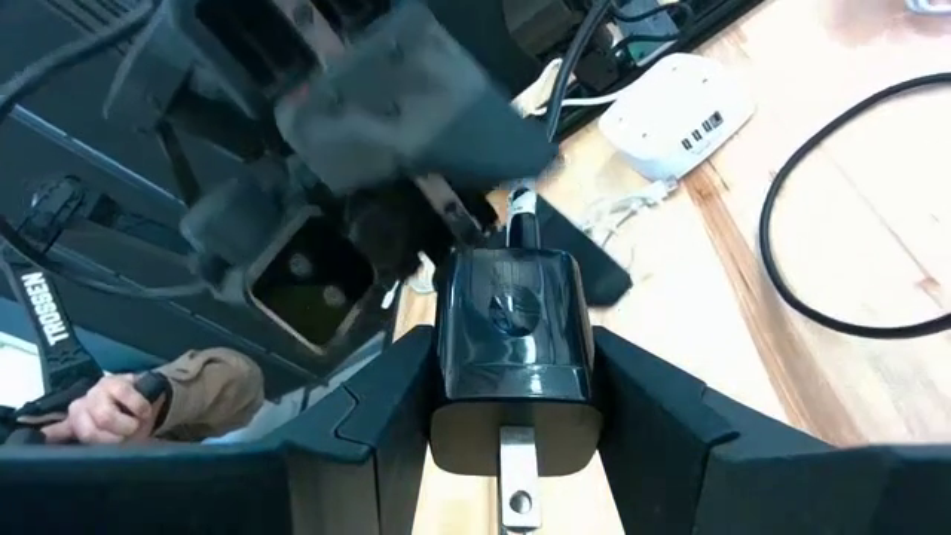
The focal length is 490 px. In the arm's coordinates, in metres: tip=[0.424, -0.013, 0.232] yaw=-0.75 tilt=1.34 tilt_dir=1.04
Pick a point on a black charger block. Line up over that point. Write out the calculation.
Black charger block: pixel (513, 318)
Spot straight below the gripper: (518, 347)
Gap right in the image: about 0.010 m
Gap up in the image: about -0.010 m (as if seen from straight overhead; perspective puts the point's pixel above the landing spot)
Image right, in the arm's axes = (cos(yaw), sin(yaw)) = (cos(-0.75), sin(-0.75)) = (0.732, -0.682)
Image up, in the arm's axes = (-sin(yaw), cos(yaw)) = (0.682, 0.732)
Move = gap right * image right + gap up * image up = 0.010 * (0.732, -0.682) + (-0.010) * (0.682, 0.732) = (0.000, -0.014) m
Goal = tip + move = (0.424, -0.013) + (0.000, -0.014) = (0.424, -0.027) m
Distance to move = sqrt(0.000^2 + (-0.014)^2) = 0.014 m
Lined up before the move (within 0.02 m)? 0.014 < 0.02, so yes
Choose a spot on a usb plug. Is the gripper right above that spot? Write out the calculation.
Usb plug: pixel (523, 220)
Spot straight below the gripper: (518, 347)
Gap right in the image: about 0.014 m
Gap up in the image: about 0.025 m
Image right, in the arm's axes = (cos(yaw), sin(yaw)) = (cos(-0.75), sin(-0.75)) = (0.732, -0.682)
Image up, in the arm's axes = (-sin(yaw), cos(yaw)) = (0.682, 0.732)
Move = gap right * image right + gap up * image up = 0.014 * (0.732, -0.682) + 0.025 * (0.682, 0.732) = (0.027, 0.009) m
Goal = tip + move = (0.424, -0.013) + (0.027, 0.009) = (0.451, -0.004) m
Distance to move = sqrt(0.027^2 + 0.009^2) = 0.028 m
Lined up (within 0.02 m)? 0.028 >= 0.02, so no
